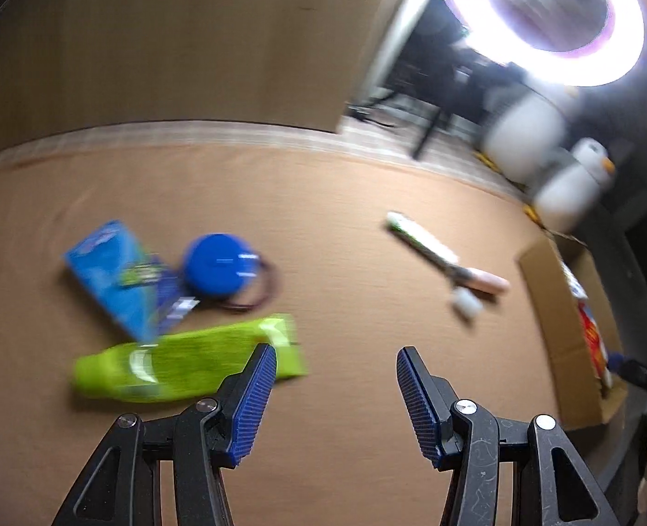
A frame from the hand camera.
What is the Euclidean distance between the point at (x=213, y=380) and the point at (x=520, y=228) in inches? Answer in JSON.
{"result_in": 18.3}

distance from camera to the point at (x=213, y=380) in inches? Answer in JSON.
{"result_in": 6.1}

Please give distance of the point at (x=156, y=132) from the point at (x=228, y=244). Give it in inches. Answer in JSON.
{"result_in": 7.6}

Which would the camera see as farther away: the point at (x=156, y=132) or the point at (x=520, y=228)? Answer in JSON.
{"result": "point at (x=520, y=228)"}

What's the range from the camera to the point at (x=185, y=231) in inches? Answer in JSON.
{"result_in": 8.4}

